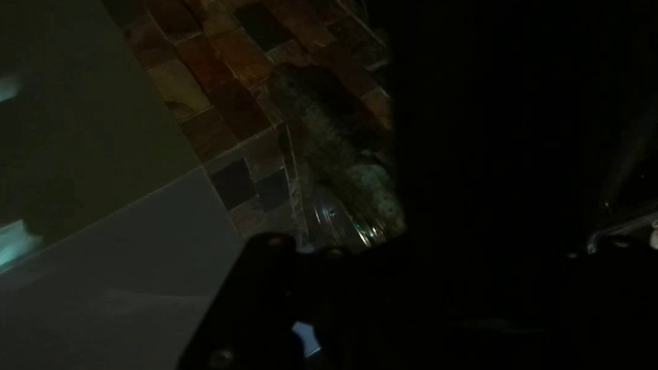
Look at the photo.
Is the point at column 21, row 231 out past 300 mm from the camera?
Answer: yes
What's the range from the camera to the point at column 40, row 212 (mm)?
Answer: 508
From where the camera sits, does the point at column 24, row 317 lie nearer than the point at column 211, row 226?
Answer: yes
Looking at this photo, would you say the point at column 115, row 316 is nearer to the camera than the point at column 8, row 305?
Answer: no
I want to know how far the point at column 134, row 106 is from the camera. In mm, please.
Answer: 577
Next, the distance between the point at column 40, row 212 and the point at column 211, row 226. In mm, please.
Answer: 198
